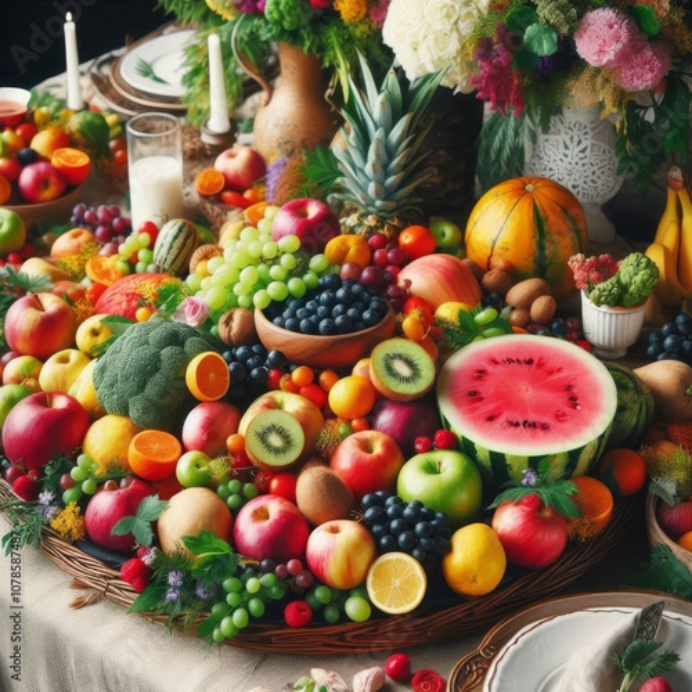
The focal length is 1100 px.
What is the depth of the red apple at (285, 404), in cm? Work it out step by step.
Opposite edges: (248, 407), (321, 429)
Real size ≈ 14.5 cm
Apparent size = √((321 − 248)² + (429 − 407)²) = 76 px
Distance = focal length × real size ÷ apparent size = 1100 × 14.5 ÷ 76 = 209.9 cm
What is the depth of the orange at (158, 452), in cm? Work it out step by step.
Opposite edges: (127, 452), (182, 452)
Real size ≈ 10.1 cm
Apparent size = 182 − 127 = 55 px
Distance = focal length × real size ÷ apparent size = 1100 × 10.1 ÷ 55 = 202.0 cm
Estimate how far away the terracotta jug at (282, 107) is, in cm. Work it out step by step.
Opposite edges: (236, 31), (264, 157)
Real size ≈ 34.5 cm
Apparent size = √((264 − 236)² + (157 − 31)²) = 129 px
Distance = focal length × real size ÷ apparent size = 1100 × 34.5 ÷ 129 = 294.2 cm
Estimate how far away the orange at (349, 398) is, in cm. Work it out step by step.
Opposite edges: (328, 398), (376, 398)
Real size ≈ 9.3 cm
Apparent size = 376 − 328 = 48 px
Distance = focal length × real size ÷ apparent size = 1100 × 9.3 ÷ 48 = 213.1 cm
